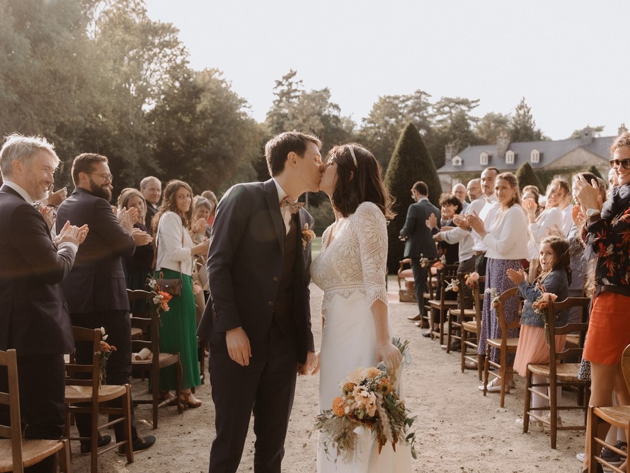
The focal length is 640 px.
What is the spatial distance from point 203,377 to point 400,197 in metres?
13.2

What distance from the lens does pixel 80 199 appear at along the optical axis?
5397mm

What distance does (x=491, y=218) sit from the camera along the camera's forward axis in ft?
29.9

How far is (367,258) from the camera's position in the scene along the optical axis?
346 centimetres

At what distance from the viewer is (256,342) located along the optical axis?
11.4 feet

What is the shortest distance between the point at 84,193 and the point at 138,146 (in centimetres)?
2773

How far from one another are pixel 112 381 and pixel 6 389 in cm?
191

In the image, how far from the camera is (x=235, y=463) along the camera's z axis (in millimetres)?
3515

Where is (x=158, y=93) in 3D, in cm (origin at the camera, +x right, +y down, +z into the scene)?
(-868, -787, 3622)

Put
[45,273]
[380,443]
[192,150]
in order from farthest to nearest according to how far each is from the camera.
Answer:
[192,150] > [45,273] > [380,443]

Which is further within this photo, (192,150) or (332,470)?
(192,150)

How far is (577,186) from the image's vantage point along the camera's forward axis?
199 inches

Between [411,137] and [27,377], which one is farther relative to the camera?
[411,137]

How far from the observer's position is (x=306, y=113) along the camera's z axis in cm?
6320

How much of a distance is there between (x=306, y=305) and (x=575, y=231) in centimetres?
452

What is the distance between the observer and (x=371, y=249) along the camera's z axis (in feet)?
11.3

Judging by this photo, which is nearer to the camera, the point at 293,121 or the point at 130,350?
the point at 130,350

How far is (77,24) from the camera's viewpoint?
21949mm

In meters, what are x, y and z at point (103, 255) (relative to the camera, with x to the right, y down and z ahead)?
(-1.78, 0.17, 5.42)

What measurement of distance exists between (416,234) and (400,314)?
222 cm

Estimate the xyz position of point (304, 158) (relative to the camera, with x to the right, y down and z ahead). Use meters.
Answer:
(-0.05, -0.42, 3.53)

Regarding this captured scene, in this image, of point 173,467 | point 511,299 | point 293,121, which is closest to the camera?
point 173,467

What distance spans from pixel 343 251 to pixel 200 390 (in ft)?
15.3
